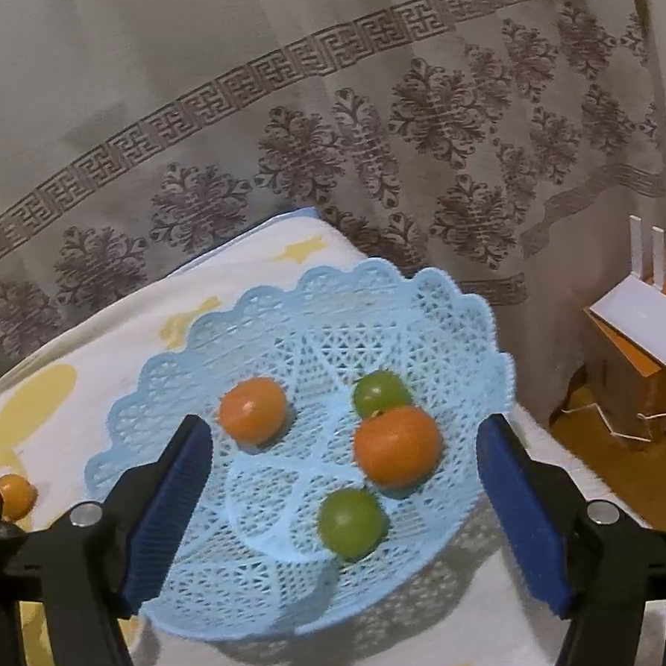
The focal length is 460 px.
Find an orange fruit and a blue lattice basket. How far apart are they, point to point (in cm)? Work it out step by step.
Orange fruit: pixel (397, 444), depth ≈ 18.5 cm
Blue lattice basket: pixel (252, 572), depth ≈ 18.2 cm
Gap in the image plane ≈ 9.0 cm
Depth gap = 18.5 − 18.2 = 0.3 cm
Total distance = √(gap in the image plane² + depth gap²) = √(9.0² + 0.3²) = 9.0 cm
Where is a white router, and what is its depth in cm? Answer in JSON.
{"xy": [662, 323], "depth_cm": 71.2}
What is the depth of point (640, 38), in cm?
53.9
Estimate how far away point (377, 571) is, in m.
0.153
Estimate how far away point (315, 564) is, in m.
0.180
